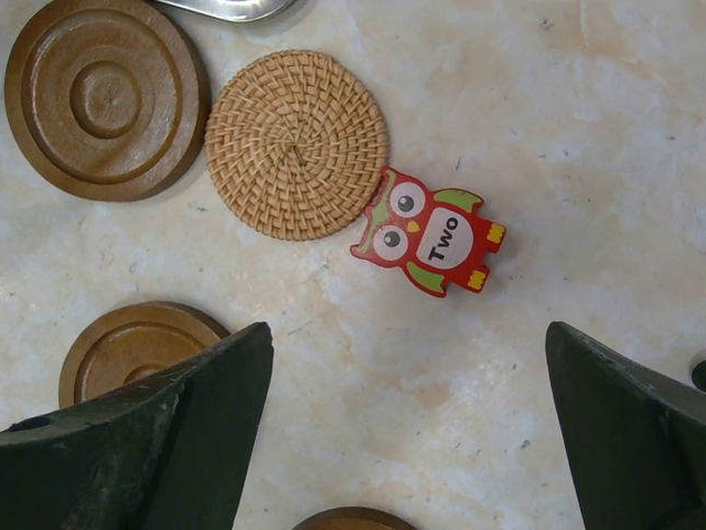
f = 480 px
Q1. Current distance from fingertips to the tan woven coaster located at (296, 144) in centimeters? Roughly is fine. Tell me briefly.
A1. I estimate 15 centimetres.

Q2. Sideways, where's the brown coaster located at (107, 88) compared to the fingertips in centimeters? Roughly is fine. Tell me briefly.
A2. My estimate is 17 centimetres left.

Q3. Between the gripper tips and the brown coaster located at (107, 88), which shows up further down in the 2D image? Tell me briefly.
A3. The gripper tips are further down in the 2D image.

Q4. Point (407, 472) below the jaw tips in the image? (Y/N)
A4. Y.

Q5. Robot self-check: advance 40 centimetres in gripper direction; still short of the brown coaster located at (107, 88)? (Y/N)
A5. N

